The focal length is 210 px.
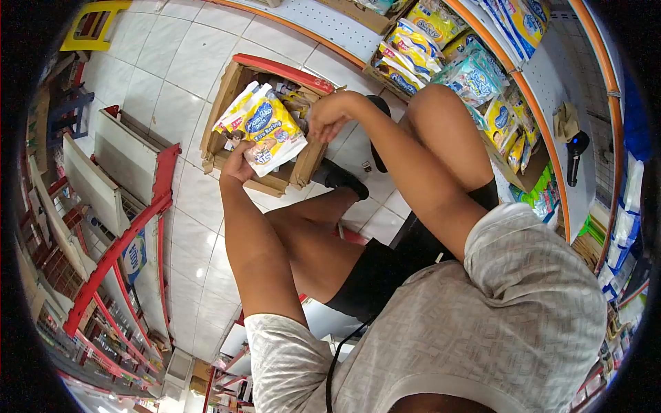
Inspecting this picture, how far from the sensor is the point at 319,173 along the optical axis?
0.816 m

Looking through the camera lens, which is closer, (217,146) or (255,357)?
(255,357)

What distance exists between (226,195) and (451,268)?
1.424 feet

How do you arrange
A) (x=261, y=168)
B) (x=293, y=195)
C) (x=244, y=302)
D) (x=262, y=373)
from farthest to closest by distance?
(x=293, y=195)
(x=261, y=168)
(x=244, y=302)
(x=262, y=373)

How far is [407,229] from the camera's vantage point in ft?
1.640

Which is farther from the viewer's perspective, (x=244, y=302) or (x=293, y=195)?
(x=293, y=195)

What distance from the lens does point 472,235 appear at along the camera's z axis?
20.7cm

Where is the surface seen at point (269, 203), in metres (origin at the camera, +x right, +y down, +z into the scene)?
(-0.284, -0.018, 0.894)

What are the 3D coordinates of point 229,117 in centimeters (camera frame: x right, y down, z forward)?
(-24.4, -21.0, 41.5)

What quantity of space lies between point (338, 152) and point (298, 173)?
32.9cm

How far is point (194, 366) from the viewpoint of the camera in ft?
6.824

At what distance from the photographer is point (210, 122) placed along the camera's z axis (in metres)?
0.427

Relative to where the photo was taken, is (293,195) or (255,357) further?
(293,195)

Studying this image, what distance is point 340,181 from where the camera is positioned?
790mm

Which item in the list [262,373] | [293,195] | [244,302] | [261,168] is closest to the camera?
[262,373]

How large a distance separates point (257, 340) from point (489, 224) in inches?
12.15

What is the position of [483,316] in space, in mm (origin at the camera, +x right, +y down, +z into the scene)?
(140, 102, 142)

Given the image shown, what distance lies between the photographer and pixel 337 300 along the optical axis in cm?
43.7

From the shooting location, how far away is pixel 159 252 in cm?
90.3

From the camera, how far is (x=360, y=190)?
0.765 meters

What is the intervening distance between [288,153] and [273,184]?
0.127 m

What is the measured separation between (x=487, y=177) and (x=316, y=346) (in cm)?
38.9

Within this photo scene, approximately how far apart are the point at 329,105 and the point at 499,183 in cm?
79.6
